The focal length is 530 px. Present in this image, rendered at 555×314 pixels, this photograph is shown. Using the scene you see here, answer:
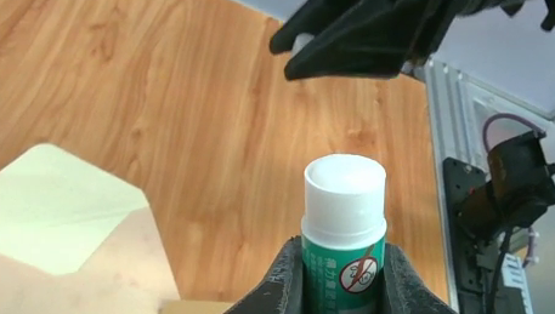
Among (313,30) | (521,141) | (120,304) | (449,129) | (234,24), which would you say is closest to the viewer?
(313,30)

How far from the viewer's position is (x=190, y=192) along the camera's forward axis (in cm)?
52.7

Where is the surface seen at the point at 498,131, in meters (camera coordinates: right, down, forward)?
(0.358, -0.042, 0.815)

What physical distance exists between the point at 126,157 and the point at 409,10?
318mm

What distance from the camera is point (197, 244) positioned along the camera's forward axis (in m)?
0.497

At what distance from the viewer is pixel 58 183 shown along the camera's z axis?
459 mm

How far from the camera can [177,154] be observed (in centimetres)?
54.7

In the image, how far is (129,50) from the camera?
60.1 centimetres

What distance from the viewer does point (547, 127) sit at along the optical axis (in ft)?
2.911

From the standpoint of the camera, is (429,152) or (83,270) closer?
(83,270)

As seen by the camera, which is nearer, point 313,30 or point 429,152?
point 313,30

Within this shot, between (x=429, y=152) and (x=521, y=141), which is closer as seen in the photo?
(x=521, y=141)

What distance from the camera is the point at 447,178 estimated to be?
0.686 meters

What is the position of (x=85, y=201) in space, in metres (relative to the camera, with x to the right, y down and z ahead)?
(-0.162, 0.039, 0.472)

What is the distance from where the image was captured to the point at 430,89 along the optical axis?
31.48 inches

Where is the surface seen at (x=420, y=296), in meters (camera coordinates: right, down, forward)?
(0.028, 0.027, 0.097)

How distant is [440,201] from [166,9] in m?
0.414

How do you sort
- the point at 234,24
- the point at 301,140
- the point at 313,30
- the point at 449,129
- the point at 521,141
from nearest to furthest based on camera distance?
the point at 313,30 < the point at 521,141 < the point at 301,140 < the point at 234,24 < the point at 449,129

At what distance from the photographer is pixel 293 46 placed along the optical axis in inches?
13.98

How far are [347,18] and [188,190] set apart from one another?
267 millimetres

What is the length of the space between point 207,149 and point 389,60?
0.268 metres

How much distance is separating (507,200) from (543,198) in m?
0.039

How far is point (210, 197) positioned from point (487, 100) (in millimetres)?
541
